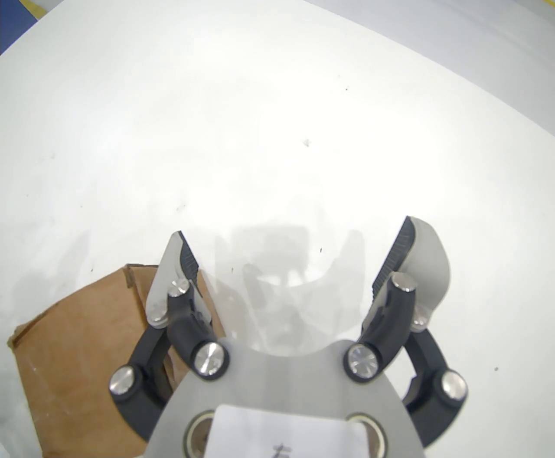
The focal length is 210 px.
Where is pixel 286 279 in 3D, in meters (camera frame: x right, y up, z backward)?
(0.003, -0.054, -0.176)

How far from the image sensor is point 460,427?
144 millimetres

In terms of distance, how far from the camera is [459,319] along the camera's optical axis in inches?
6.57

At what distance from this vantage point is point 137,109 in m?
0.225

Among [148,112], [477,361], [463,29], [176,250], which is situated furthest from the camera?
[463,29]

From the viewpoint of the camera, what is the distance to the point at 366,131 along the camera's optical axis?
0.705 feet

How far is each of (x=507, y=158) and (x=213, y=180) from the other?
30.2cm

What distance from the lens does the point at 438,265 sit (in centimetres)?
7.8

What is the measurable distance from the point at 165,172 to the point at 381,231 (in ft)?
0.704

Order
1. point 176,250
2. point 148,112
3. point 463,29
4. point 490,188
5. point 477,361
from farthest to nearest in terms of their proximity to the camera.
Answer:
1. point 463,29
2. point 148,112
3. point 490,188
4. point 477,361
5. point 176,250

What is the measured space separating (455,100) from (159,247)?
0.346m

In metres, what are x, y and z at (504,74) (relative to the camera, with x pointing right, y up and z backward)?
(1.293, 0.822, -1.120)

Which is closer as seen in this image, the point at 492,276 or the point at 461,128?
the point at 492,276

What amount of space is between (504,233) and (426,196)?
82 millimetres

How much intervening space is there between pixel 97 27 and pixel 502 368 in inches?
24.40

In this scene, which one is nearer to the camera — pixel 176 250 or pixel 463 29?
pixel 176 250

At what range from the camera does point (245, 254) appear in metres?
0.182

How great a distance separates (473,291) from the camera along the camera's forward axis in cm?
17.3

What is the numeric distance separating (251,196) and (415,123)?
7.37 inches

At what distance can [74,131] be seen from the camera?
21.9cm

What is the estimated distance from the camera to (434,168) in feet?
0.669

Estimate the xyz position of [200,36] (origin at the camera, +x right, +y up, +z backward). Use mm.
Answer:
(-109, 230, -255)

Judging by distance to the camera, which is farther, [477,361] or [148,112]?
[148,112]
